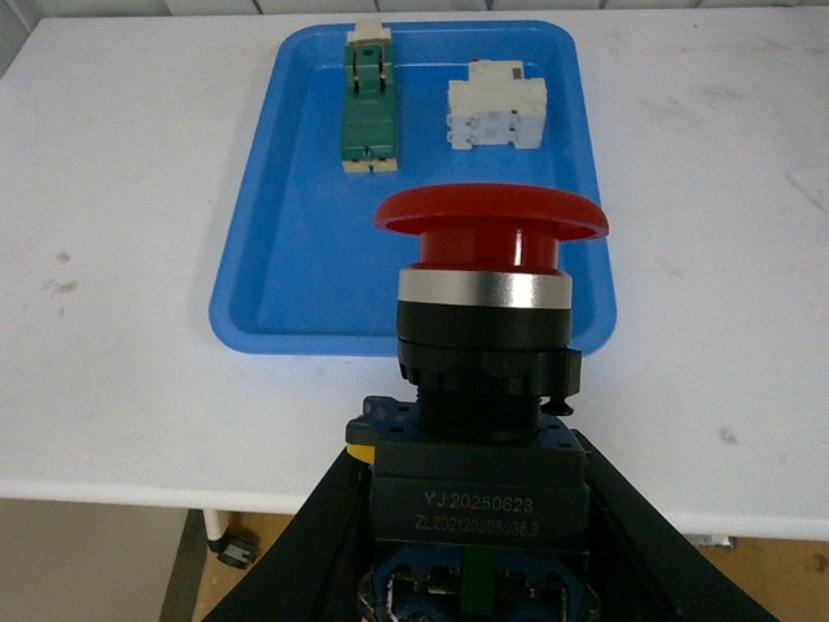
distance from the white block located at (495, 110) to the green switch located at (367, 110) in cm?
10.6
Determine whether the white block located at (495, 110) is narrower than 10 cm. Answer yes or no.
Yes.
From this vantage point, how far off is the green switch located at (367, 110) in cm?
42.8
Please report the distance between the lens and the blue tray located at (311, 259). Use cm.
39.7
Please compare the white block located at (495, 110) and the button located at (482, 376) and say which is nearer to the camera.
button
